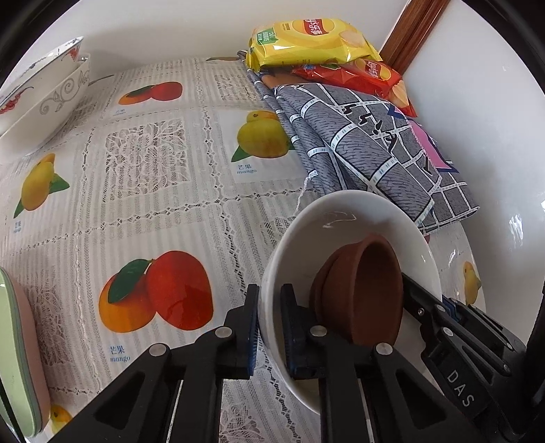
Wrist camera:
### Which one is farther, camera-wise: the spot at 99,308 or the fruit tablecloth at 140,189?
The fruit tablecloth at 140,189, I'd say.

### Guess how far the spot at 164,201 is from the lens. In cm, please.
The spot at 164,201 sits about 14.6 cm away.

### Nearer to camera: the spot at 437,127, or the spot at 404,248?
The spot at 404,248, by the look of it.

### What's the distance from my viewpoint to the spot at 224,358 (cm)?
Maybe 6.3 cm.

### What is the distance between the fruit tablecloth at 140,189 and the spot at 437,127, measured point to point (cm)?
Approximately 54.8 cm.

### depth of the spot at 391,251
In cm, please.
The depth is 11.2 cm.

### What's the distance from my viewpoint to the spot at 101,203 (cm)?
About 13.1 cm.

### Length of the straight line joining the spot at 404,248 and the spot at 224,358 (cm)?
Approximately 12.6 cm.

